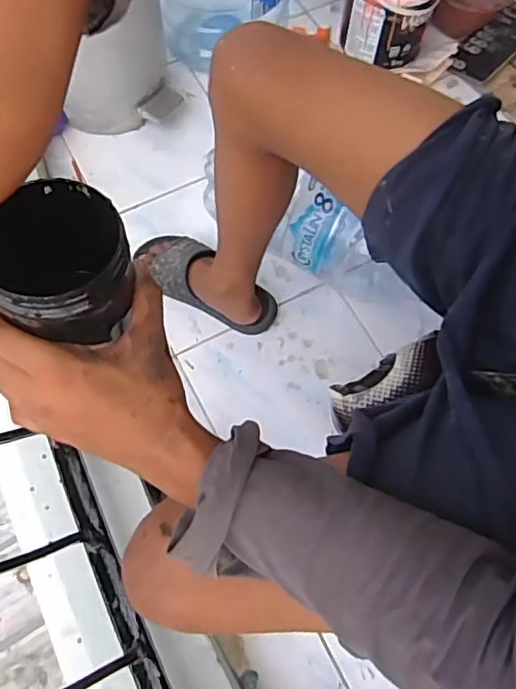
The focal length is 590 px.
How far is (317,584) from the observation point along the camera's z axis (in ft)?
1.121

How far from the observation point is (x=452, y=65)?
1213 millimetres

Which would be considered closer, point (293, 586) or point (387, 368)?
point (293, 586)

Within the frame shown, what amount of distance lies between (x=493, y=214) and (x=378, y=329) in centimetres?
47.3

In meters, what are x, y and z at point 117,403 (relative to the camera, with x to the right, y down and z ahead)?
(-0.085, 0.035, 0.356)

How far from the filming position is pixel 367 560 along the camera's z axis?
0.335m

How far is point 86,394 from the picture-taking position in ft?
1.150

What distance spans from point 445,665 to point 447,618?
0.077 ft

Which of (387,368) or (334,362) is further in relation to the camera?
(334,362)

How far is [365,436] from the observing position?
45.2cm

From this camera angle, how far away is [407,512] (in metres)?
0.361

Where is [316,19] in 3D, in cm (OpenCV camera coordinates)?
(13.3, -74.0, 132.9)

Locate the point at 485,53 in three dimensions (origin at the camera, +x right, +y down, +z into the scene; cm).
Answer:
(48.3, -62.1, 124.9)

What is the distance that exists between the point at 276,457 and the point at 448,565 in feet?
0.387

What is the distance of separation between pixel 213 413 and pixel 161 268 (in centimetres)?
25.6

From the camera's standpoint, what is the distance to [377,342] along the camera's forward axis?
991 mm

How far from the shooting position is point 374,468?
0.428 m

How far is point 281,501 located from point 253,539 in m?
0.028

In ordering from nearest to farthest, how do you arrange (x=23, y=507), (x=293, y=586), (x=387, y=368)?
(x=293, y=586)
(x=387, y=368)
(x=23, y=507)

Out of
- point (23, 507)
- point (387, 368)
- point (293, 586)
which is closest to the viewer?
point (293, 586)

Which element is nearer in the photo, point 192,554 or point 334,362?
point 192,554

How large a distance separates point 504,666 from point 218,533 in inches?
6.44

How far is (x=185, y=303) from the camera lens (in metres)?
1.007
